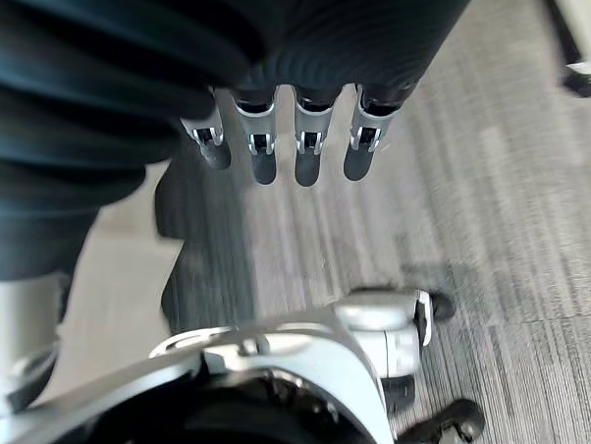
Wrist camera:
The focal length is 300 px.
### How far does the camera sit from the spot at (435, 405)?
582 millimeters

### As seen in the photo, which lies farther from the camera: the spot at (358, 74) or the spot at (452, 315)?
the spot at (452, 315)

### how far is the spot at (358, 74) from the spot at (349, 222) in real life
617 millimeters

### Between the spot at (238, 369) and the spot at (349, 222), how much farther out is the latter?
571 millimeters

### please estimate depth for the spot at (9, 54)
40 millimeters

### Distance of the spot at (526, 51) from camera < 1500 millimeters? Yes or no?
yes

